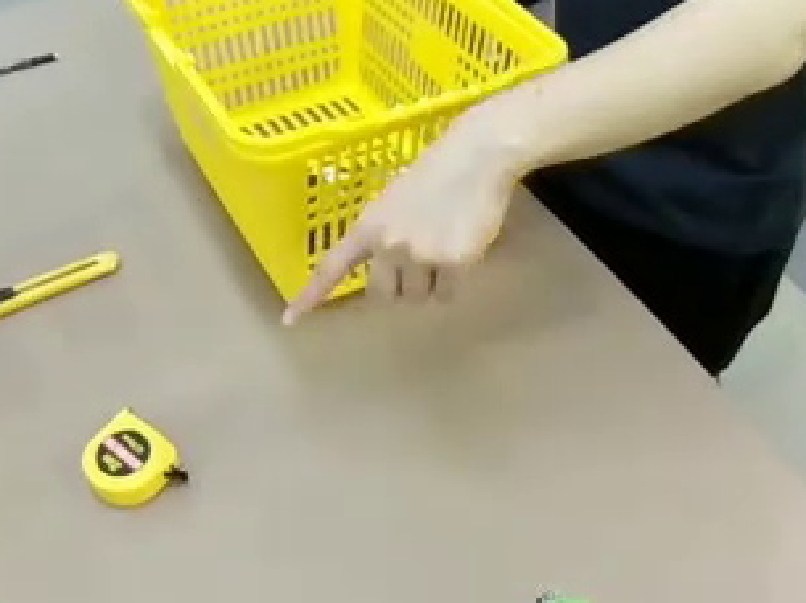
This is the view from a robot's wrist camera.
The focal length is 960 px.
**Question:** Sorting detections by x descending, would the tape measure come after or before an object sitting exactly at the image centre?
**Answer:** after

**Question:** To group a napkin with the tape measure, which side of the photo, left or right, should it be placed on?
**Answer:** left

